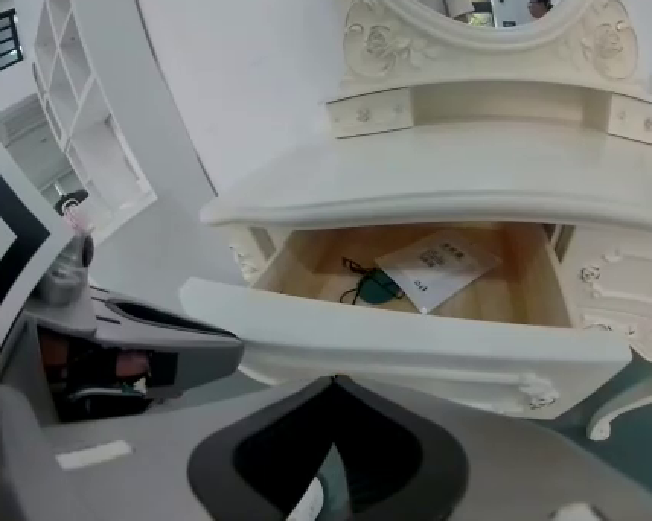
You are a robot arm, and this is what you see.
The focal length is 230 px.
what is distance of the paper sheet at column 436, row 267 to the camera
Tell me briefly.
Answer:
About 27.9 cm from the camera.
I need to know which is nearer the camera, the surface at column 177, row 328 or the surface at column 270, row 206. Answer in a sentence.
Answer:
The surface at column 177, row 328 is nearer.
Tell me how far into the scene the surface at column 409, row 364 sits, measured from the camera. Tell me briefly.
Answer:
Maybe 12.4 cm.
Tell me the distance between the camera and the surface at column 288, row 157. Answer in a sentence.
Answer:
The surface at column 288, row 157 sits about 44.2 cm away.
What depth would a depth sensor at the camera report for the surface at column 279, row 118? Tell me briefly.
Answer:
61.6 cm from the camera.
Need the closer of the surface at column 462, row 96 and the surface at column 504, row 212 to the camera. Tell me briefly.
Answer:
The surface at column 504, row 212, it seems.
